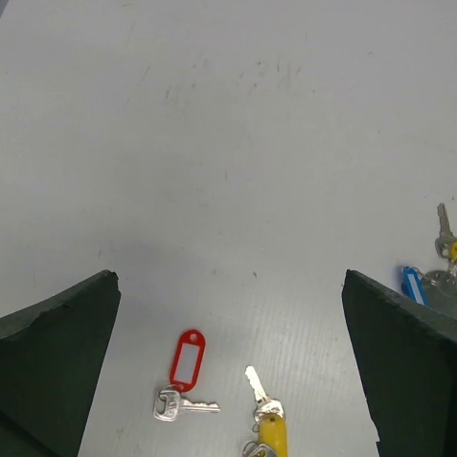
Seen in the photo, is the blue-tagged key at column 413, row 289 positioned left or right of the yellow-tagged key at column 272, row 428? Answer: right
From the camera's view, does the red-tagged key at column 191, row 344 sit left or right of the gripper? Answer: left
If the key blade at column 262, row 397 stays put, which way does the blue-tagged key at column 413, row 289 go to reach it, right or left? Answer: left
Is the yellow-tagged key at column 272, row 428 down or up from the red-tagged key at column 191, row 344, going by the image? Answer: down
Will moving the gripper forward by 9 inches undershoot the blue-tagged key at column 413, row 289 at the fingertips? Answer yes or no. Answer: no
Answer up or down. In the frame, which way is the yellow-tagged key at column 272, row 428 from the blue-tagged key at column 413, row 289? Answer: down
